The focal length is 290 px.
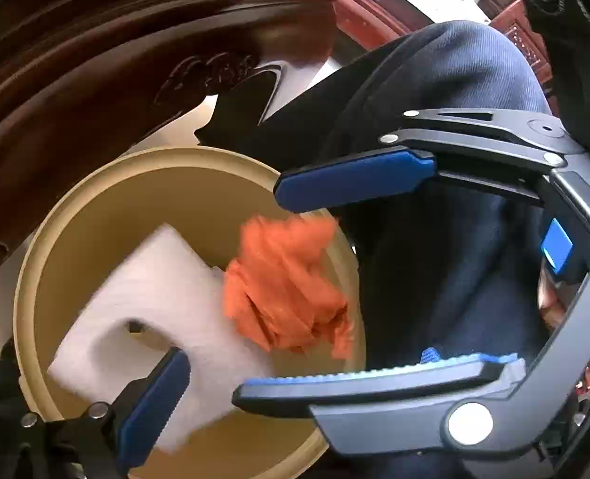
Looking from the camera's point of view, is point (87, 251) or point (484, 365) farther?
point (87, 251)

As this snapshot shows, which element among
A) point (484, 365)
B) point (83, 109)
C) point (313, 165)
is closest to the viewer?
point (484, 365)

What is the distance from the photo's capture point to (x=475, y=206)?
5.35 inches

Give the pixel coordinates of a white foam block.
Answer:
[154,293]

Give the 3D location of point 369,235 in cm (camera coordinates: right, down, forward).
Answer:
(5.8, -0.4, 22.0)

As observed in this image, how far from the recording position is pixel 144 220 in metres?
0.270

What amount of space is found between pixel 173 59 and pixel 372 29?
0.604 meters

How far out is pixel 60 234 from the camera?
0.543ft

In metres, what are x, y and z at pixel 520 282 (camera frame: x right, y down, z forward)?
(0.118, 0.019, 0.117)

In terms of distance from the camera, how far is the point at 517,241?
11.9 cm

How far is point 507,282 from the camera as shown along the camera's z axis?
122 mm

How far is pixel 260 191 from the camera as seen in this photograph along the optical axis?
0.882 feet

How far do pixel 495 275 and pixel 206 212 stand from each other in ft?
0.882

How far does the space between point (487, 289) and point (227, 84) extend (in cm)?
28.9

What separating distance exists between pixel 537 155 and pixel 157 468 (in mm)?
291

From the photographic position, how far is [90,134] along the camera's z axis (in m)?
0.167

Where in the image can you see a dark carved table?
(83, 49)

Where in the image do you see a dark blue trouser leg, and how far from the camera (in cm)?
(446, 260), 15.1 cm

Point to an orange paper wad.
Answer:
[286, 293]

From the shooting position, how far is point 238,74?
0.265m

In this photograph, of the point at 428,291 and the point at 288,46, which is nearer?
the point at 428,291
